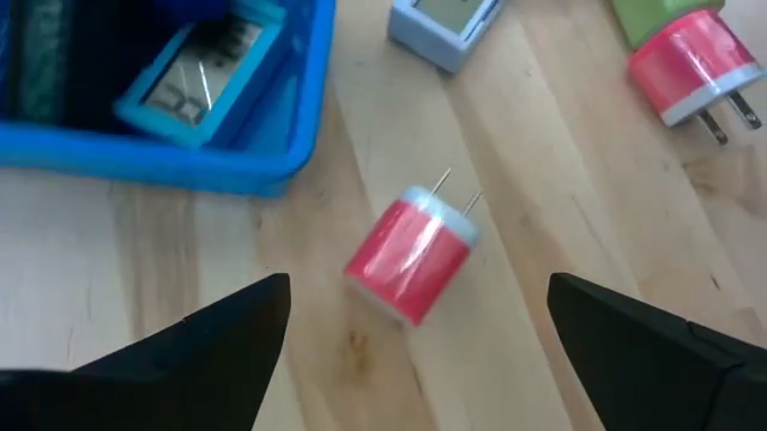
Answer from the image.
Which way do you shift the gripper sideways to widen the gap between it and the blue tray located at <180, 168>?
Answer: Right
How must the blue tray located at <180, 168> translate in the camera frame (left/right, up/down, forward/back) to arrive where the plug located at <412, 258> is? (Unit: centimeters) Round it.
Answer: Right: 5 cm, then down: 2 cm, then forward: 3 cm
